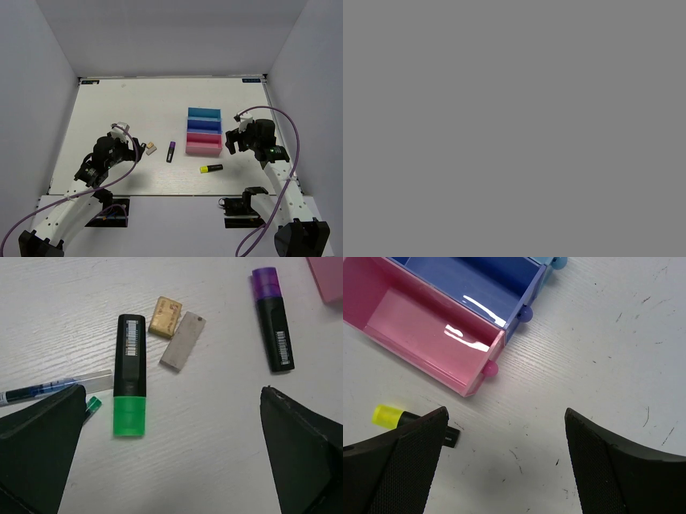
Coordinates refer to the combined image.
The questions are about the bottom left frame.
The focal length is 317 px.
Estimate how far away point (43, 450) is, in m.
0.108
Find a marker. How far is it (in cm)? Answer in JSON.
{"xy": [273, 323], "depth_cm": 30.5}
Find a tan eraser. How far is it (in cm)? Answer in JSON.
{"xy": [164, 315], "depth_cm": 28.3}
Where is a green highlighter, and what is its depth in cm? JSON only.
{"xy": [129, 375], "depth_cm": 26.2}
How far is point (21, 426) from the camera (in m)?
0.094
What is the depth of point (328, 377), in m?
0.322
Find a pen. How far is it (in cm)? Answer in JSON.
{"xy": [12, 394], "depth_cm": 24.9}
